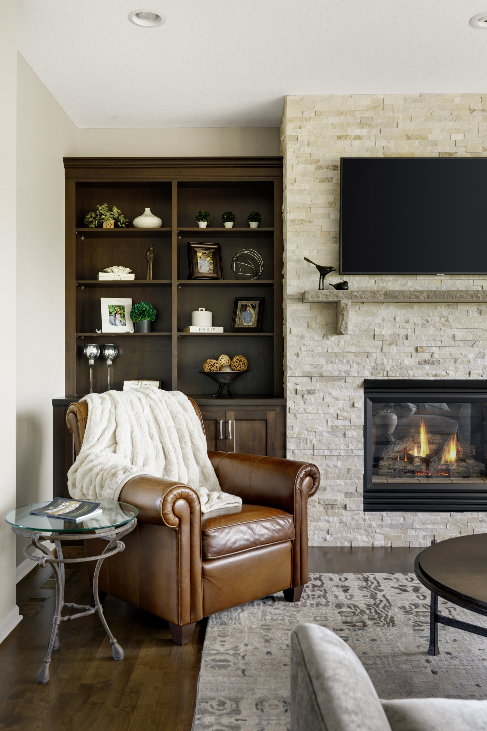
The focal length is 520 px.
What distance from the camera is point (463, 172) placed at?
3.29 metres

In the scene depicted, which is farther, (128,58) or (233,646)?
(128,58)

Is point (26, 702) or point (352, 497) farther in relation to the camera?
point (352, 497)

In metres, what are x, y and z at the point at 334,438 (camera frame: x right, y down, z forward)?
(0.58, 0.46, 3.30)

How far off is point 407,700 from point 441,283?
2.79 metres

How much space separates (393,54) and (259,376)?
7.07 ft

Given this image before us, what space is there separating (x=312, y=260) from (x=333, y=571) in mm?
1850

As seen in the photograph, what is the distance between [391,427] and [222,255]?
67.6 inches

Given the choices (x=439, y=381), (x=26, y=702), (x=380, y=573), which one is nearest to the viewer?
(x=26, y=702)

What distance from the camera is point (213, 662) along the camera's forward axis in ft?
6.38

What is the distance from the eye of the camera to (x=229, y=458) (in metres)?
2.82

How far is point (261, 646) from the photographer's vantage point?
2.05m

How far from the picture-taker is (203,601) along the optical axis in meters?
2.12

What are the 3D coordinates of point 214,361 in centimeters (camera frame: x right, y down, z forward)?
(-20, -3, 356)

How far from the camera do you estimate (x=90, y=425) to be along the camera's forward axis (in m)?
2.49

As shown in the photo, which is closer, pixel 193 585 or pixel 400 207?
pixel 193 585

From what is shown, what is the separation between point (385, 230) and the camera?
329 centimetres

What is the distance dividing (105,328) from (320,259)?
1575mm

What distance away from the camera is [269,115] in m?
3.65

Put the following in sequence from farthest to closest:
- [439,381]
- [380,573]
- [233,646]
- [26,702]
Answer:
[439,381] > [380,573] > [233,646] > [26,702]

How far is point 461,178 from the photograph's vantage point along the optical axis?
3287 mm

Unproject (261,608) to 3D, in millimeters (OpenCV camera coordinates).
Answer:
(84, 1112, 2404)

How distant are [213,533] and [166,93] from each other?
272cm
